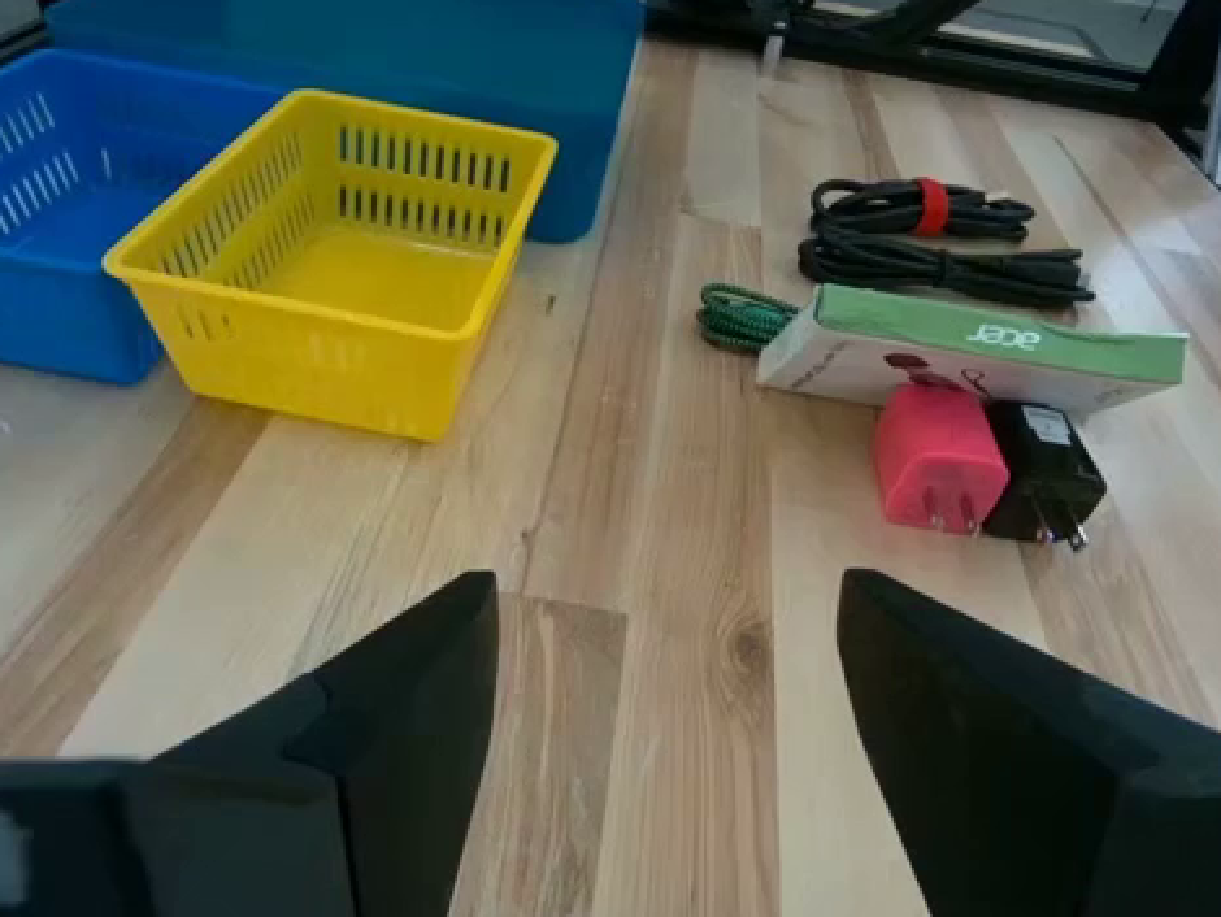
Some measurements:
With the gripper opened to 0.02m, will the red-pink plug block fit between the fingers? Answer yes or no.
No.
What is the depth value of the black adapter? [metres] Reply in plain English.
Maybe 0.273m.
